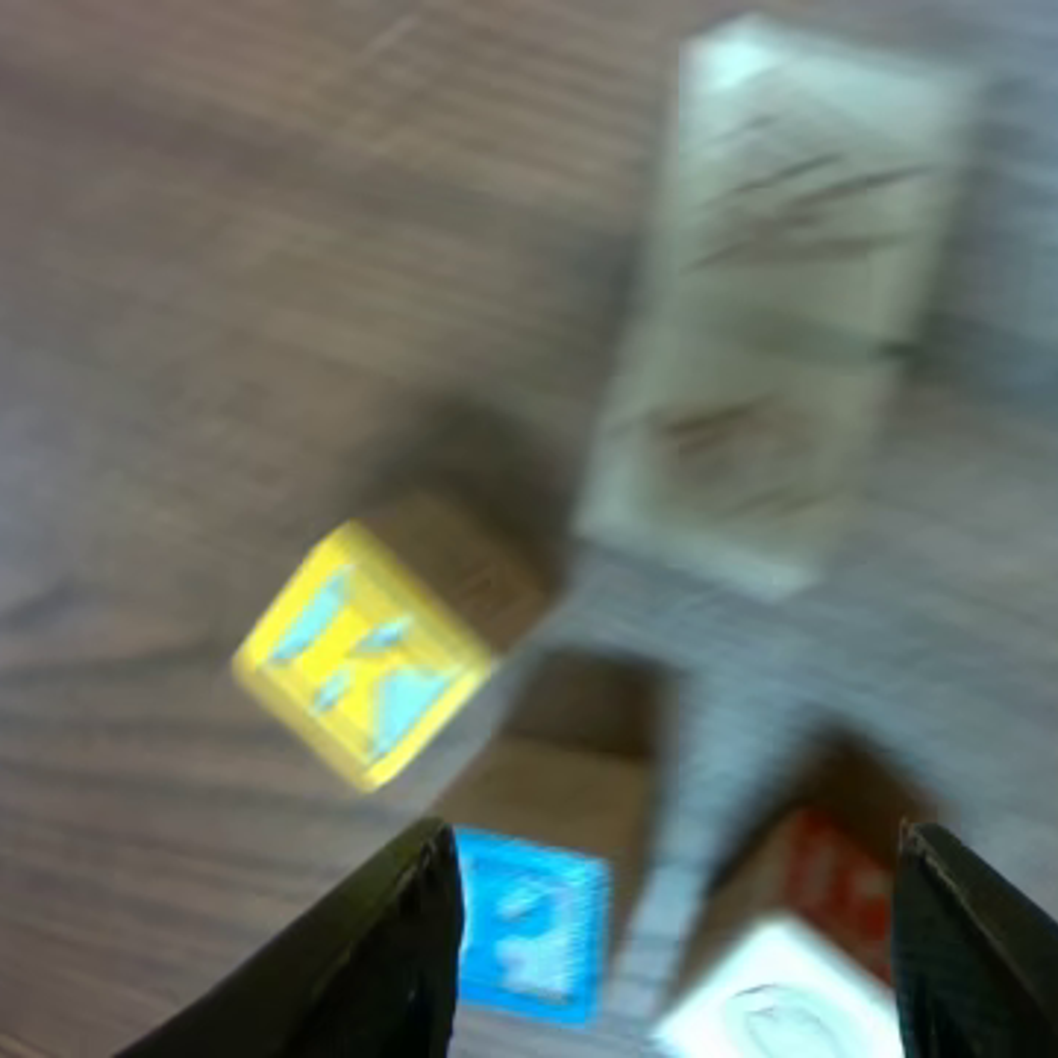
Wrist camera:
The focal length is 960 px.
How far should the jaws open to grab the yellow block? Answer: 4.0 centimeters
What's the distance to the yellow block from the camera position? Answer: 13.5 centimeters
